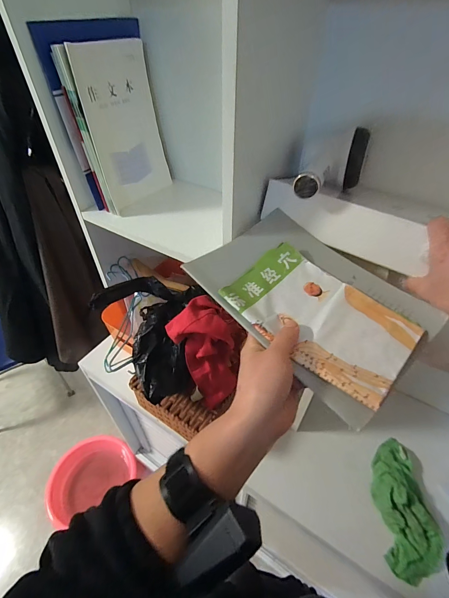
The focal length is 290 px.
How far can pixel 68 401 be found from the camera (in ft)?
5.04

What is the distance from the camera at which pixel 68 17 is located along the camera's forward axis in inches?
17.76

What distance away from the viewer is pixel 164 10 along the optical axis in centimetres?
54.2

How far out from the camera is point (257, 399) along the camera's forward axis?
259 millimetres

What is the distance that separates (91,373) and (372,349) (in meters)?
0.72

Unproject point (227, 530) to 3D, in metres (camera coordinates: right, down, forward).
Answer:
(0.002, 0.172, 0.217)

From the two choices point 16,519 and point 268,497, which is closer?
point 268,497

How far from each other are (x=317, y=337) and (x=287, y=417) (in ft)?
0.29

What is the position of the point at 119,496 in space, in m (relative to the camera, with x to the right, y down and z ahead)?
(-0.093, 0.176, 0.258)

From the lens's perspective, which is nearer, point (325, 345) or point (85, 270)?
point (325, 345)

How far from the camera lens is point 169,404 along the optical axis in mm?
585

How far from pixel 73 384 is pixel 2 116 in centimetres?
130.2

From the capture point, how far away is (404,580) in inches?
19.16

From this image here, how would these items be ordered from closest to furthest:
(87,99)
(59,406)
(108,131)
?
(87,99)
(108,131)
(59,406)

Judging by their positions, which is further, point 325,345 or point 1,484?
point 1,484

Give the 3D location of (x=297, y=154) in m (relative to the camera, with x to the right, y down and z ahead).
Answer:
(0.118, -0.235, 0.484)

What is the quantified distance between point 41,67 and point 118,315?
51.4cm

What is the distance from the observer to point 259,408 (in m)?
0.26

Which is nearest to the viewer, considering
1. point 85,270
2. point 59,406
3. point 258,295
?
point 258,295

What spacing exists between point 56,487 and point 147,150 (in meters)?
1.31

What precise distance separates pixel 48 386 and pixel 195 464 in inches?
65.05

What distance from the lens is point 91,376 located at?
2.618 feet

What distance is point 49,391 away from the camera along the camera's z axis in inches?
61.09
